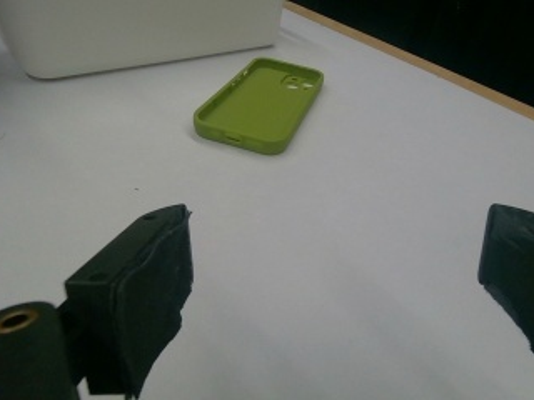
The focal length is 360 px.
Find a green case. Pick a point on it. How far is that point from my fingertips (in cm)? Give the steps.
Where the fingertips would meet: at (331, 220), depth ≈ 11.2 cm
Green case: at (247, 119), depth ≈ 30.3 cm
Ahead = object depth - fingertip depth = 30.3 - 11.2 = 19.1 cm
Right of the fingertips ≈ -5.5 cm
Down from the fingertips ≈ -7.4 cm
Total distance = √(ahead² + right² + down²) = √(19.1² + (-5.5)² + (-7.4)²) = 21.2 cm
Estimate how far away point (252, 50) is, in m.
0.424
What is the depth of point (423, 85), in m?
0.421
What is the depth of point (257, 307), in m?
0.177
